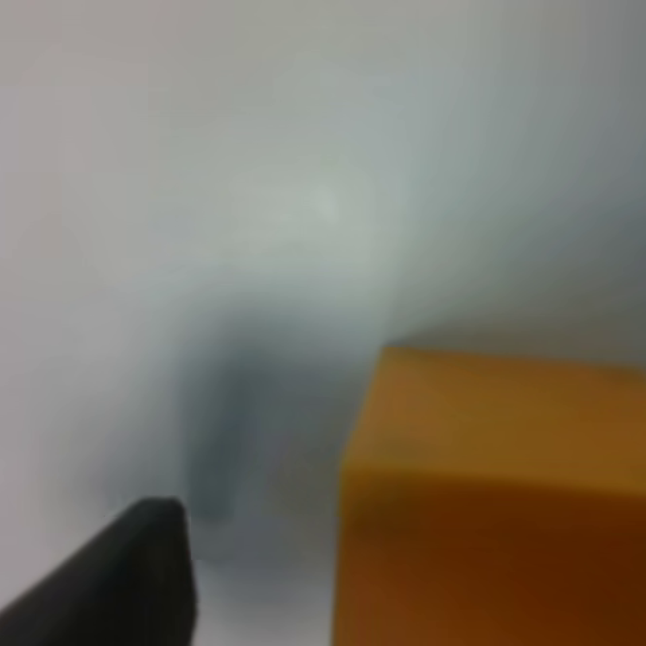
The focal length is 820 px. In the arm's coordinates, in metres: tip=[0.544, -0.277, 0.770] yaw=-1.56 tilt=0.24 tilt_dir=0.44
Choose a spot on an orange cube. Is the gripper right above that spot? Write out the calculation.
Orange cube: pixel (526, 486)
Where the gripper would land: (426, 528)
Offset right in the picture ~ 0.011 m
Offset up in the picture ~ 0.018 m
Picture right, in the arm's axes = (cos(yaw), sin(yaw)) = (cos(-1.56), sin(-1.56)) = (0.011, -1.000)
Picture up, in the arm's axes = (-sin(yaw), cos(yaw)) = (1.000, 0.011)
Move = offset right * picture right + offset up * picture up = 0.011 * (0.011, -1.000) + 0.018 * (1.000, 0.011) = (0.018, -0.011) m
Target = tip + move = (0.544, -0.277) + (0.018, -0.011) = (0.562, -0.288) m
Length of the move = sqrt(0.018**2 + (-0.011)**2) = 0.021 m
Lined up (within 0.02 m)? 0.021 >= 0.02, so no
